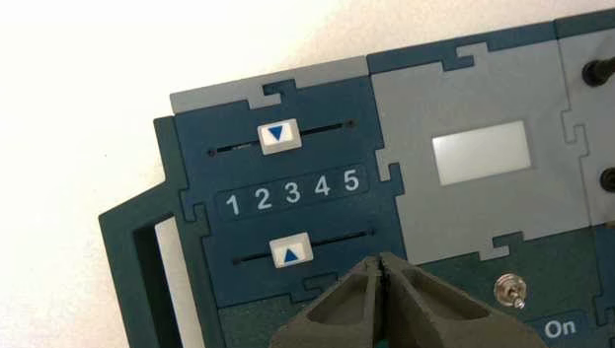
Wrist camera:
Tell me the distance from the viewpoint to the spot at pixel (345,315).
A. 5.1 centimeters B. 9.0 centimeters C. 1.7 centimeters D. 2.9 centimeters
B. 9.0 centimeters
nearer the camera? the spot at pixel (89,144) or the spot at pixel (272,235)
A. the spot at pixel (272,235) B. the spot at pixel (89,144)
A. the spot at pixel (272,235)
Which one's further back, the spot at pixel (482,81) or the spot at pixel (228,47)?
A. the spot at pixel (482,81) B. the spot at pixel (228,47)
B. the spot at pixel (228,47)
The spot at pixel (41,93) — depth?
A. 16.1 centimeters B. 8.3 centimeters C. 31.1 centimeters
C. 31.1 centimeters
